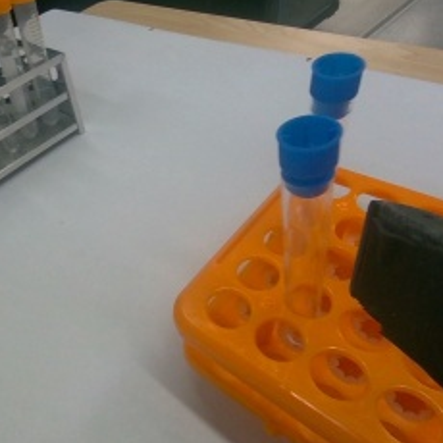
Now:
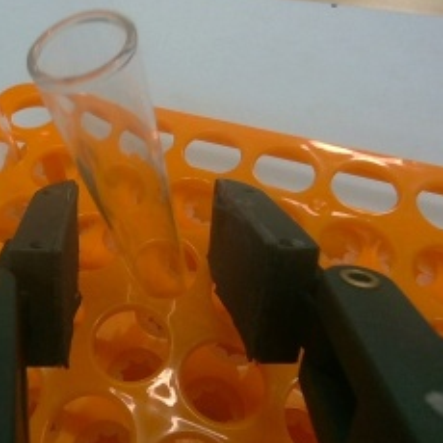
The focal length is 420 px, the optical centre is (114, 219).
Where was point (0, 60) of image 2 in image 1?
[254, 129]
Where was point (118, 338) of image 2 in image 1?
hidden
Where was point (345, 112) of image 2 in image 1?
out of view
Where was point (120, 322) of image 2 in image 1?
hidden
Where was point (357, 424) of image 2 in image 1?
on the gripper
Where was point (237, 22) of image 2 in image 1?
out of view
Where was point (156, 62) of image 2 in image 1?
[399, 149]
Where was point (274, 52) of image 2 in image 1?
out of view
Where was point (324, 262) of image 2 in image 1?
out of view
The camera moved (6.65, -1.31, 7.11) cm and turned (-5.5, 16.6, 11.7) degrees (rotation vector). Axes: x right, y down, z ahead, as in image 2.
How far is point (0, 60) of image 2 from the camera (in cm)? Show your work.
Match in image 1: (254, 129)
Lens distortion: small
With the camera's turn undone = (254, 129) rotated by (5.5, -16.6, -11.7) degrees = (106, 77)
Disparity in x = 106 - 0 = 106 px
Pixels from centre = 106 - 114 = -8 px
Depth = (focal length · move right - pixels from centre · move ahead) / disparity = (420 · 6.65 - (-8) · 7.11) / 106 = (2793 - (-56.88)) / 106 = 2849.88 / 106 = 26.9 cm
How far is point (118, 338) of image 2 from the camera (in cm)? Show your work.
Match in image 1: hidden, so can't triangulate
Depth by eye ≈ 10.3 cm
